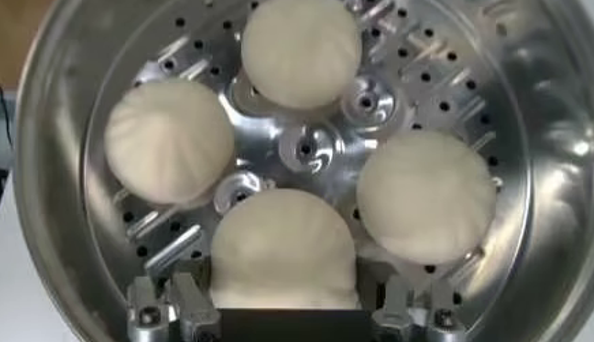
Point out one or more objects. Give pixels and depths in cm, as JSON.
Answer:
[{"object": "basket", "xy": [583, 86], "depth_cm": 22.8}]

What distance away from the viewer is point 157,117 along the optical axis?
0.752 feet

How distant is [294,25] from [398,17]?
91 millimetres

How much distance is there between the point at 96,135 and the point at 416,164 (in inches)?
7.65

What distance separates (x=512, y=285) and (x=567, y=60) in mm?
118

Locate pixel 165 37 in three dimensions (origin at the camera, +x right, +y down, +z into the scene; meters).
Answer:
(-0.092, -0.093, 0.302)

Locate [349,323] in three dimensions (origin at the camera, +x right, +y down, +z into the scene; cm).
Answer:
(1.7, 5.1, 15.3)

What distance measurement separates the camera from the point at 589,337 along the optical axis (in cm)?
40.7

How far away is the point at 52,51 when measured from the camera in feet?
0.748

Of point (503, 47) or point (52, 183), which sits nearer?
point (52, 183)

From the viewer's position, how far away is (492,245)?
257 millimetres

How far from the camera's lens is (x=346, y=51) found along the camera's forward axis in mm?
263

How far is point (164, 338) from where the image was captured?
141mm

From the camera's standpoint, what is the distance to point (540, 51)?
0.829ft

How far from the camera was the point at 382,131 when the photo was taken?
0.290m

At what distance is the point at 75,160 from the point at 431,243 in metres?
0.208

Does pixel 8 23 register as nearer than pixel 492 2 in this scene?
No
